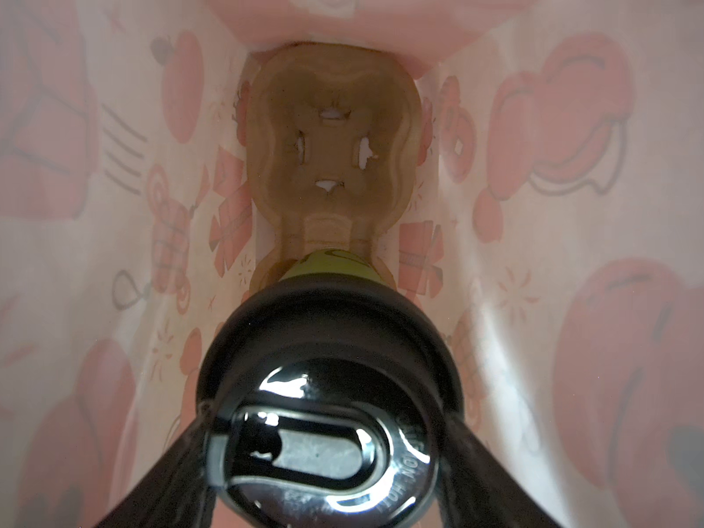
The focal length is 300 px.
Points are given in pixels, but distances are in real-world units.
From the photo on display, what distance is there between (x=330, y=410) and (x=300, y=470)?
1.8 cm

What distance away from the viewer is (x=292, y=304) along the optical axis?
0.090 metres

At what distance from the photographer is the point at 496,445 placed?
13.7cm

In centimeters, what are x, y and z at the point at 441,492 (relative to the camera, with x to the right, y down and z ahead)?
(2.5, 6.1, 9.0)

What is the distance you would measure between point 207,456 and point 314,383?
0.112ft

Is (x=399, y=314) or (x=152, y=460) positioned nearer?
(x=399, y=314)

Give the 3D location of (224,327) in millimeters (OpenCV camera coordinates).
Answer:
(-40, 18, 90)

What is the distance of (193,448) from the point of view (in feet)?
0.241

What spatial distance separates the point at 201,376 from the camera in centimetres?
9.0

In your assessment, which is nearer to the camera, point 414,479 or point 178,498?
point 178,498

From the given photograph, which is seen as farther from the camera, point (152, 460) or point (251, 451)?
point (152, 460)

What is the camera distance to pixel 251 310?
8.9 cm

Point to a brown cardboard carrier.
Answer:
[331, 119]

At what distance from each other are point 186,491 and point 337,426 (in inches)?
1.51

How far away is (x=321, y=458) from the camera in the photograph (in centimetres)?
8.3

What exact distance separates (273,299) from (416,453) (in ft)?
0.185

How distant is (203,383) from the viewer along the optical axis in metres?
0.090

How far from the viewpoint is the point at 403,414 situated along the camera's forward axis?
0.083 m
